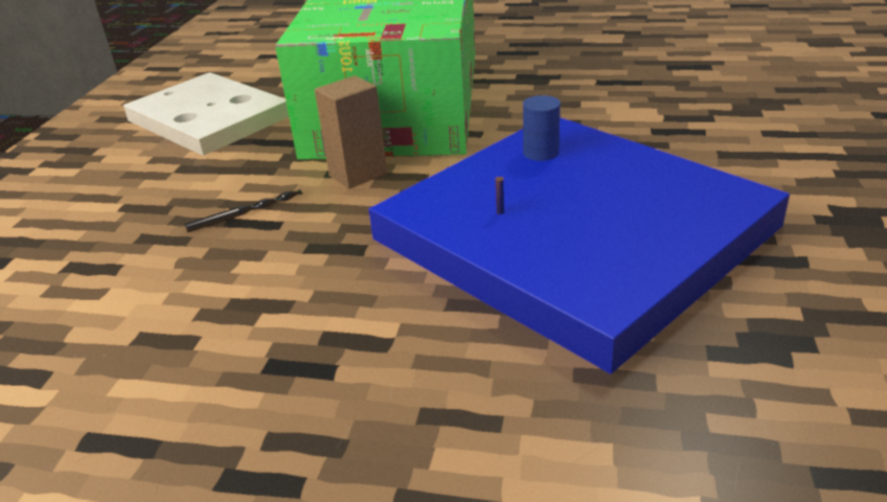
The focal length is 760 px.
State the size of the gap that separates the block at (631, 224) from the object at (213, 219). 7.4 centimeters.
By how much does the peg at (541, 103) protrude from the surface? 3.4 centimeters.
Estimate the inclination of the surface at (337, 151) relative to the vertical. 1 deg.
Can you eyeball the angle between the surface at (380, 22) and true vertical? 90 deg.
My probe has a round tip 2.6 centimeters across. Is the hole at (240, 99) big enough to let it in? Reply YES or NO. NO.
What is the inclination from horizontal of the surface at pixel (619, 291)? 0 deg.
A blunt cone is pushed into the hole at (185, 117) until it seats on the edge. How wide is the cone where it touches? 1.8 centimeters.
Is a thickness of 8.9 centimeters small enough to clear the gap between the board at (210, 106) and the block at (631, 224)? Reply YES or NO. YES.
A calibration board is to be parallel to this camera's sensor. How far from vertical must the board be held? 34 deg.
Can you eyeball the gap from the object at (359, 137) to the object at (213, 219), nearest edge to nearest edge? 2.6 centimeters.
